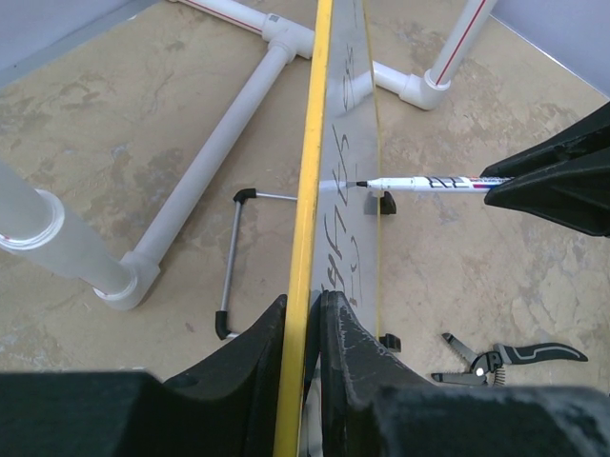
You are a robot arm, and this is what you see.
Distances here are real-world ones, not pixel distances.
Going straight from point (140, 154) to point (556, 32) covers 25.2 inches.
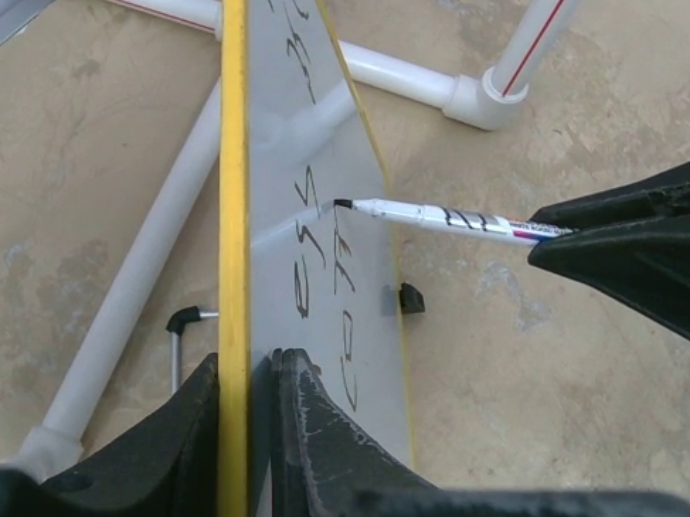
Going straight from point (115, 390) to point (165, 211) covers 4.9 inches.
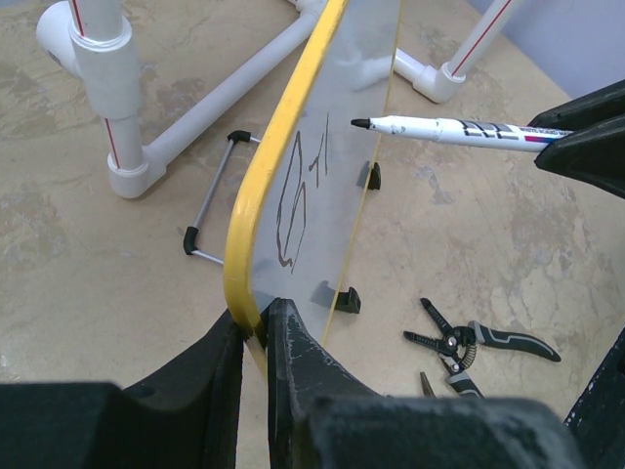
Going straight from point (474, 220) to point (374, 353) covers 8.4 inches.
